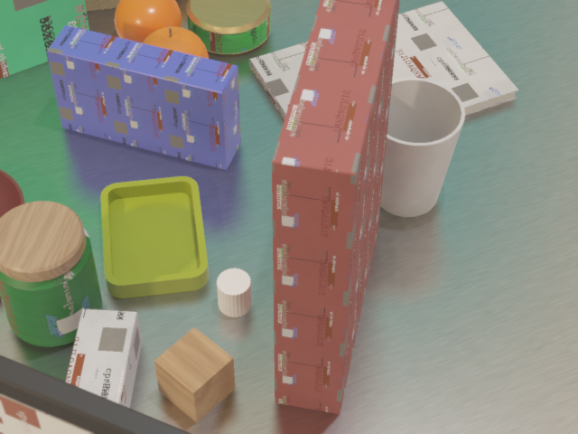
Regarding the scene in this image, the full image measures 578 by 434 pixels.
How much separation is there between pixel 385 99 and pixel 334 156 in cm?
15.5

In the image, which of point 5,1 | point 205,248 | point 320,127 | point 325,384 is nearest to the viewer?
point 320,127

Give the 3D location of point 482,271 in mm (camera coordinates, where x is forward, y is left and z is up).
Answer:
(974, -164, -46)

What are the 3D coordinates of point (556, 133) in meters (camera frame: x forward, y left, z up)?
(1.083, -0.253, 0.079)

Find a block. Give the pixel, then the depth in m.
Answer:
[195, 374], 0.855 m

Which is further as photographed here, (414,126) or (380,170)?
(414,126)

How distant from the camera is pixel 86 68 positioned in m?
1.012

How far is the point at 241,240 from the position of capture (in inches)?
39.22

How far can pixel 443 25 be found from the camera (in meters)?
1.168

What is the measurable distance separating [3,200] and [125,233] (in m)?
0.112

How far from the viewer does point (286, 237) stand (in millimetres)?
735

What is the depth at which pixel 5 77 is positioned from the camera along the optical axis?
1.132m

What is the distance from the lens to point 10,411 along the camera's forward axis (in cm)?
35.2

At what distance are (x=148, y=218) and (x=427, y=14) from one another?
0.380 meters

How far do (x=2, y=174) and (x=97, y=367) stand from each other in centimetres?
23.1

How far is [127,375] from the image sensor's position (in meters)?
0.868

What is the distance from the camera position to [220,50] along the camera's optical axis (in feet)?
3.759

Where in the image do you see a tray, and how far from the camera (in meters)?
(153, 237), 0.994 meters

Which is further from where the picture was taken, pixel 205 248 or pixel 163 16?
pixel 163 16
